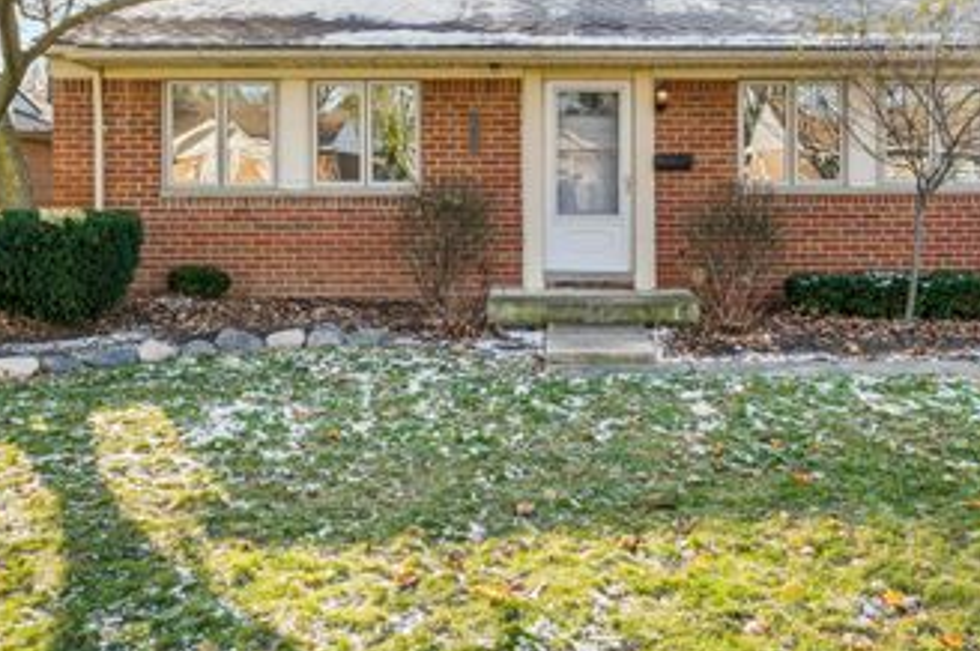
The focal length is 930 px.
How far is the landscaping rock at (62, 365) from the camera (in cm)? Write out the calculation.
Edges: (41, 364), (83, 364)
True span ≈ 32.9 cm
Apparent span = 83 − 41 = 42 px
Distance from the camera = focal length × true span ÷ apparent span = 930 × 32.9 ÷ 42 = 728.5 cm
